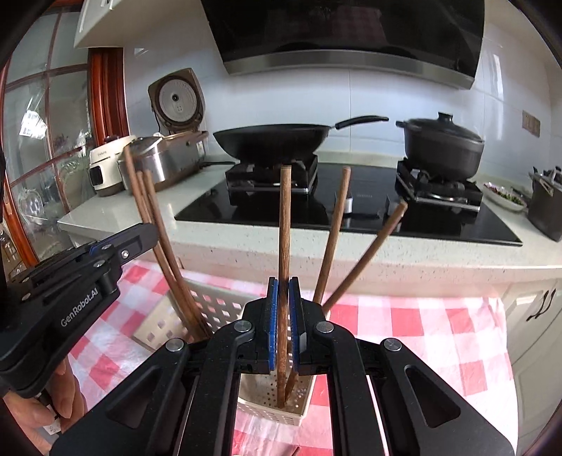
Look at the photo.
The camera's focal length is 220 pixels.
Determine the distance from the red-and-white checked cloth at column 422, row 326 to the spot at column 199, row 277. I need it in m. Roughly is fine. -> 0.42 m.
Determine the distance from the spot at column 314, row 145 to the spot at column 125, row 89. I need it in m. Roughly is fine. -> 1.17 m.
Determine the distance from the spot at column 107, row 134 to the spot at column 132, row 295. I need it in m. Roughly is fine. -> 1.09 m.
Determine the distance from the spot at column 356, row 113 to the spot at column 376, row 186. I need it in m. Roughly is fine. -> 0.36 m.
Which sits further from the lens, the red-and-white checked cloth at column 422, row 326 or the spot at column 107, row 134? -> The spot at column 107, row 134.
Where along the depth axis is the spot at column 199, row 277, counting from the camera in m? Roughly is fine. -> 0.41 m.
